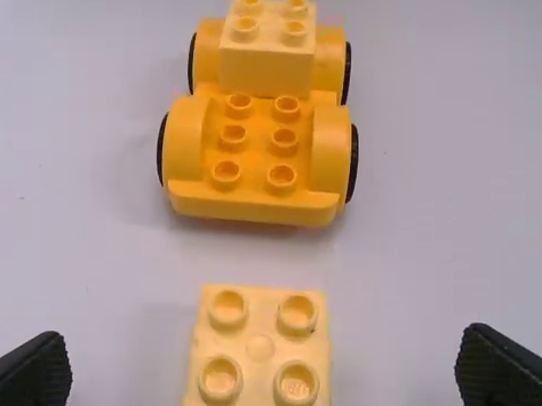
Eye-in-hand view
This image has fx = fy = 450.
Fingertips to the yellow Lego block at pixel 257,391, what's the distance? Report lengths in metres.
0.009
